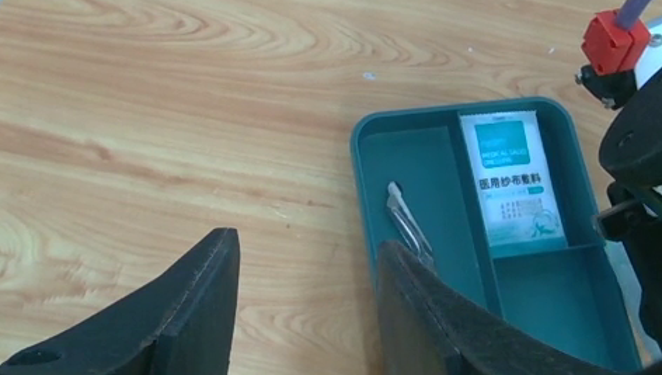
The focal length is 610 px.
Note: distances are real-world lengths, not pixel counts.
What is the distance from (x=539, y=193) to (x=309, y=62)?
0.19 meters

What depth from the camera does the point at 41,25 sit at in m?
0.44

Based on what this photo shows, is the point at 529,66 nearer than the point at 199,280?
No

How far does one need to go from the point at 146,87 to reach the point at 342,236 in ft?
0.58

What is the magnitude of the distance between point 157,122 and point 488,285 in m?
0.26

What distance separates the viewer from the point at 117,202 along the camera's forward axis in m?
0.41

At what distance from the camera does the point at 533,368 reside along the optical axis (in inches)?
2.87

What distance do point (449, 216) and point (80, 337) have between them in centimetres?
36.1

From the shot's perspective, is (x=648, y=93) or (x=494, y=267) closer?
(x=648, y=93)

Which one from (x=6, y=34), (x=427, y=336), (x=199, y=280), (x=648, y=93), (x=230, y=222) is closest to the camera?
(x=427, y=336)

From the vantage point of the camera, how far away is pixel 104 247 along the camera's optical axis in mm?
398

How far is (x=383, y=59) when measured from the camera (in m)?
0.46

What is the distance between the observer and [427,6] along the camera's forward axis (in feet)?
1.55

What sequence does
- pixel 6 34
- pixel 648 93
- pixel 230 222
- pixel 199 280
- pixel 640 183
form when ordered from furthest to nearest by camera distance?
1. pixel 6 34
2. pixel 230 222
3. pixel 648 93
4. pixel 640 183
5. pixel 199 280

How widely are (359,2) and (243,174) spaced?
167mm

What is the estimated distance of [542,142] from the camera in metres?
0.43

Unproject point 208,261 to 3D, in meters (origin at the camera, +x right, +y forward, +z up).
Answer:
(-0.024, 0.119, -0.015)

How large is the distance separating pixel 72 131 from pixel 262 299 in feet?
0.59

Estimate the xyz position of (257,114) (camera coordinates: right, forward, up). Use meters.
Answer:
(-0.054, 0.435, 0.053)

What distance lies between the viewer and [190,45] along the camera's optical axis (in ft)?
1.47

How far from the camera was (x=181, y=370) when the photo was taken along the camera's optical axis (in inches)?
3.38

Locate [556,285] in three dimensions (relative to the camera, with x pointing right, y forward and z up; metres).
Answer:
(0.151, 0.414, -0.066)

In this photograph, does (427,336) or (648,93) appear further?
(648,93)
